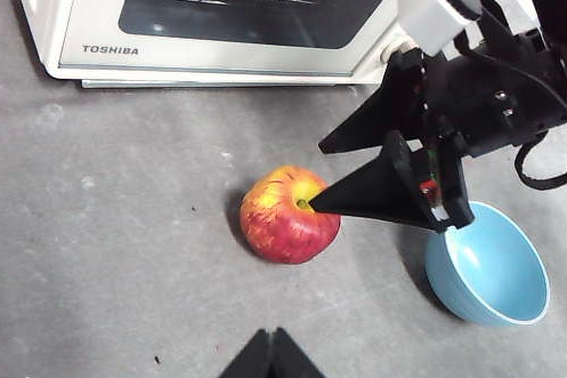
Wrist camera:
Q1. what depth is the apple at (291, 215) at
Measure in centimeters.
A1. From the viewpoint of this photo, the apple at (291, 215) is 37.6 cm away.

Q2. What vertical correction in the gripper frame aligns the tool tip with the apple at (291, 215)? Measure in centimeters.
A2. In the gripper's own frame, the vertical correction needed to align with the apple at (291, 215) is 5.9 cm down.

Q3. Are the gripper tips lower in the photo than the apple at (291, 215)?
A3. Yes.

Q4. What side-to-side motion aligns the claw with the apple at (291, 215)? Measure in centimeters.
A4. The horizontal offset in the image from the tool tip to the apple at (291, 215) is 1.3 cm to the right.

